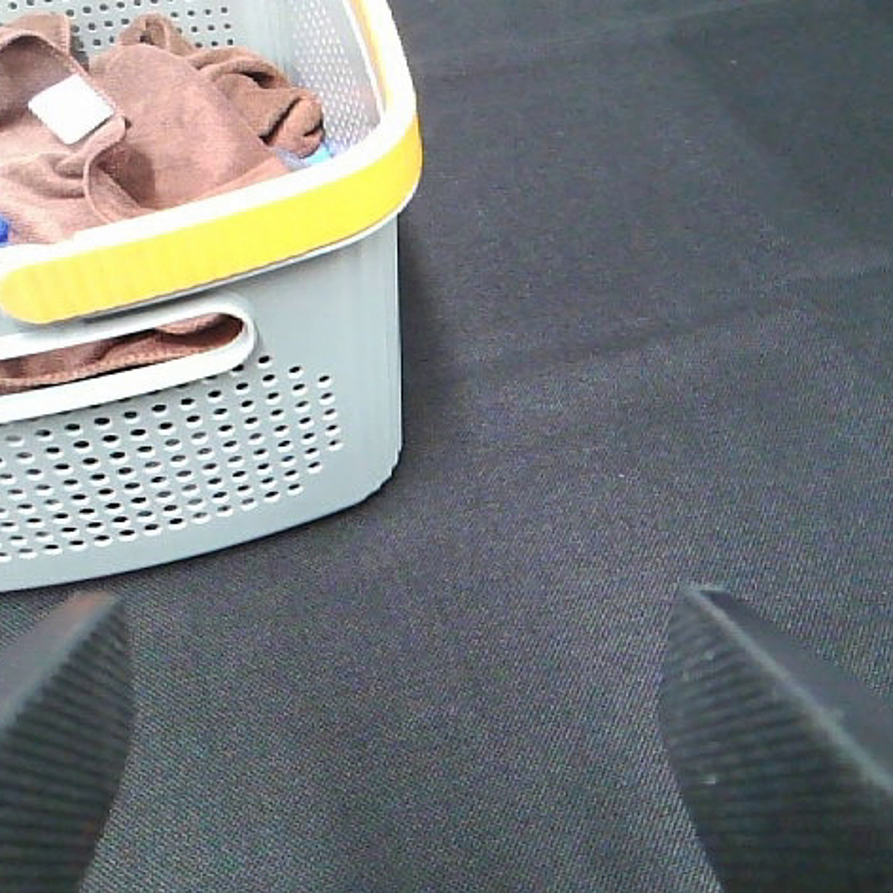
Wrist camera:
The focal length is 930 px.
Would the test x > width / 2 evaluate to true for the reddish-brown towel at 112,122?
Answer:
no
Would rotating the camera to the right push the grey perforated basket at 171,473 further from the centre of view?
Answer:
yes
